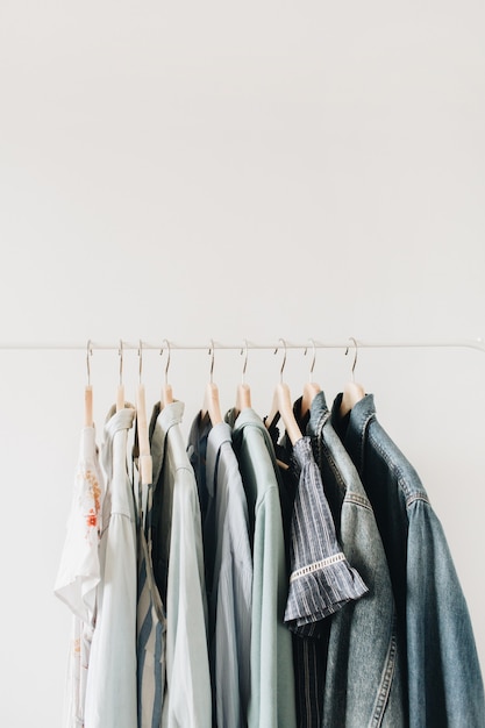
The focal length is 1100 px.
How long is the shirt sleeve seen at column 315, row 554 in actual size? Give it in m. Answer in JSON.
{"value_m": 0.31}
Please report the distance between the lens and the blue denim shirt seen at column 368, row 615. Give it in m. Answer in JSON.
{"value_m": 1.71}
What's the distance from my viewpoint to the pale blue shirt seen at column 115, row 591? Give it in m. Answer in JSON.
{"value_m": 1.70}
